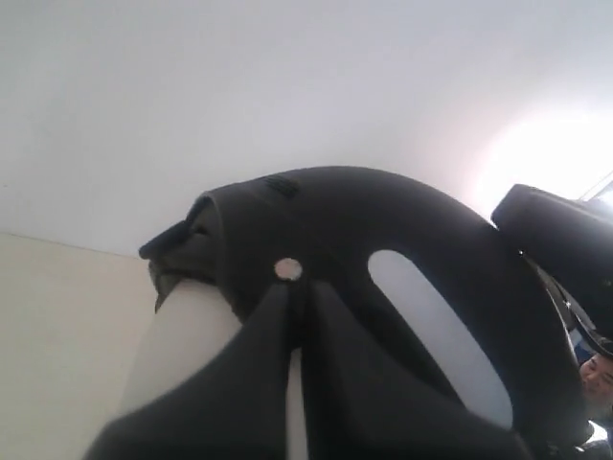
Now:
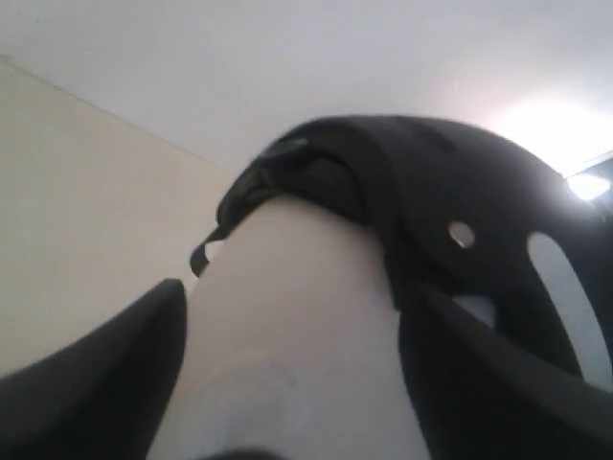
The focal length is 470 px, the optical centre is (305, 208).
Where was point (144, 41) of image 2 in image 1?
[117, 181]
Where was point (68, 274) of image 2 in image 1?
[68, 417]
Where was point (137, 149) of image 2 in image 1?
[136, 279]
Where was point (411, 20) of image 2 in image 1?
[357, 99]
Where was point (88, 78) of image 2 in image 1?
[76, 225]
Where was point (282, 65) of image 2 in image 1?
[251, 168]
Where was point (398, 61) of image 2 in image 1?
[361, 137]
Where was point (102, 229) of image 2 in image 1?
[103, 364]
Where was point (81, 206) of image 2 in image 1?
[79, 346]
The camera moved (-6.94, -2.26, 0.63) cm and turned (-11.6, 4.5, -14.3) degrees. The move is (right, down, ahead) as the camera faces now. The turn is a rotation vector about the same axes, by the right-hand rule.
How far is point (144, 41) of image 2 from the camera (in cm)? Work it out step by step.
In image 1: (117, 181)
Lens distortion: small
With the camera's turn undone = (117, 181) rotated by (11.6, -4.5, 14.3) degrees = (90, 26)
Disparity in x = 90 - 144 = -54 px
Pixels from centre = 90 - 305 = -215 px
Depth = (focal length * move right - pixels from centre * move ahead) / disparity = (470 * (-6.94) - (-215) * 0.63) / (-54) = (-3261.8 - (-135.45)) / (-54) = -3126.35 / (-54) = 57.9 cm
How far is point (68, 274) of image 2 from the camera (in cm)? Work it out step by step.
In image 1: (68, 417)
Lens distortion: small
With the camera's turn undone = (68, 417) rotated by (11.6, -4.5, 14.3) degrees = (1, 252)
Disparity in x = 1 - 68 = -67 px
Pixels from centre = 1 - 305 = -304 px
Depth = (focal length * move right - pixels from centre * move ahead) / disparity = (470 * (-6.94) - (-304) * 0.63) / (-67) = (-3261.8 - (-191.52)) / (-67) = -3070.28 / (-67) = 45.8 cm
